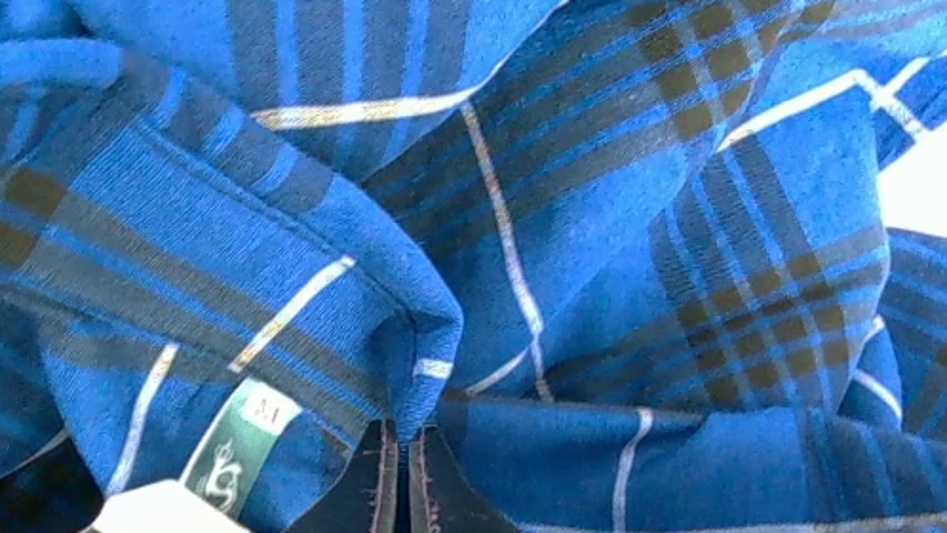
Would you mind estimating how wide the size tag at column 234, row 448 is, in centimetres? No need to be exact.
around 1 centimetre
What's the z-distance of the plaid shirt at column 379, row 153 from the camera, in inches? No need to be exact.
around 5 inches
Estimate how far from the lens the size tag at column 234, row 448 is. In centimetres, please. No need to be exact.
around 13 centimetres
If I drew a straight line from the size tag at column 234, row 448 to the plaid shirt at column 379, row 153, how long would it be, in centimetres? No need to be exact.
around 6 centimetres
